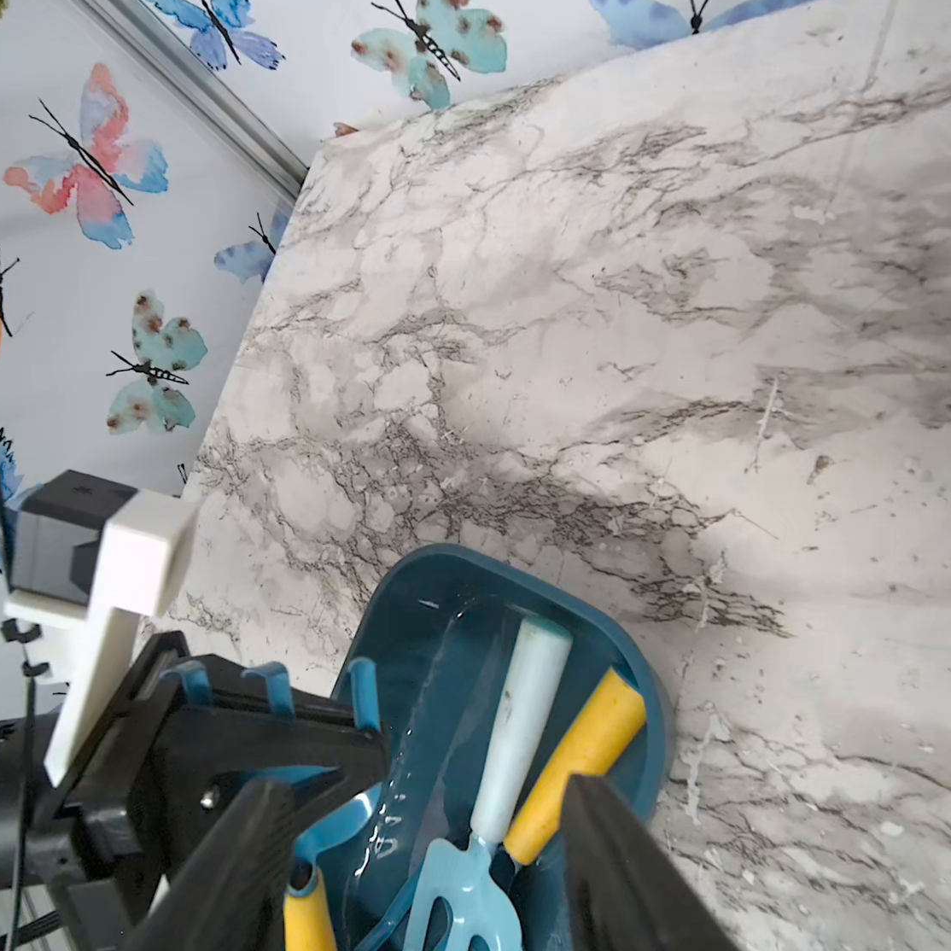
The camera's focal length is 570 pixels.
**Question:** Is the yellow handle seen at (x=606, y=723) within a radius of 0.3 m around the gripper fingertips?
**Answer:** yes

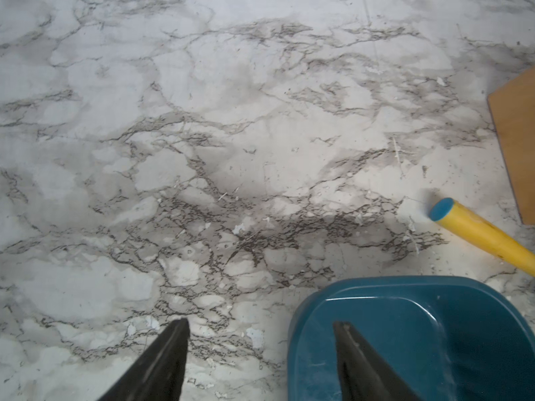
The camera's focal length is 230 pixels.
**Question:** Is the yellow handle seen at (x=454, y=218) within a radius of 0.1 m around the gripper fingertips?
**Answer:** no

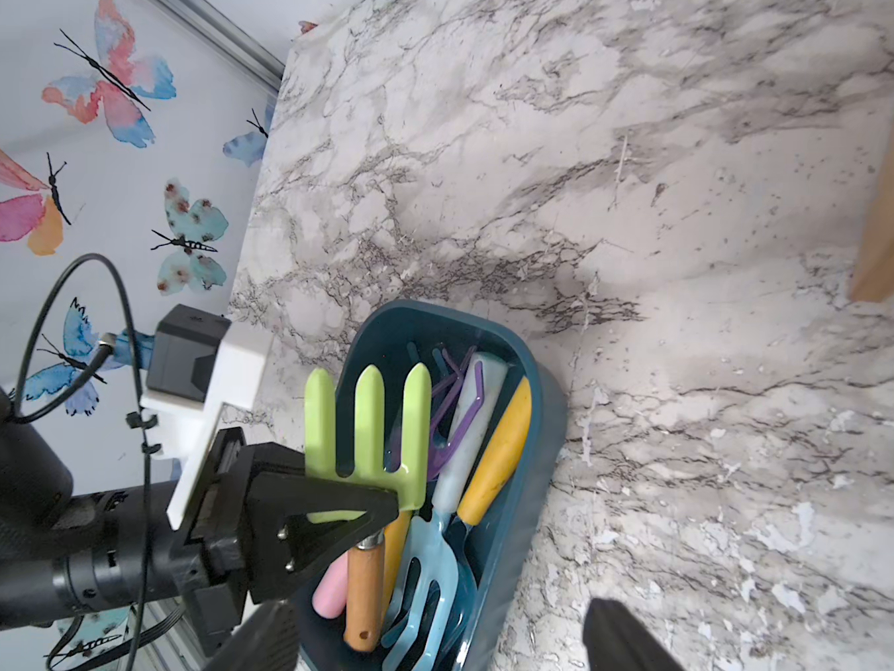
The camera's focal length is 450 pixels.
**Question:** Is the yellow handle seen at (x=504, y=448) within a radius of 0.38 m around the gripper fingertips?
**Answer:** yes

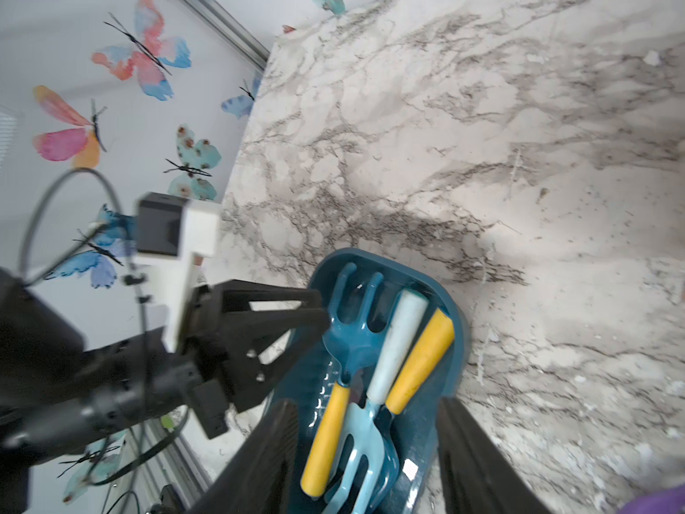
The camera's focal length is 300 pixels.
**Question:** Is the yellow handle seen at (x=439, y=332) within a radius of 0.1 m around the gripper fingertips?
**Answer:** no

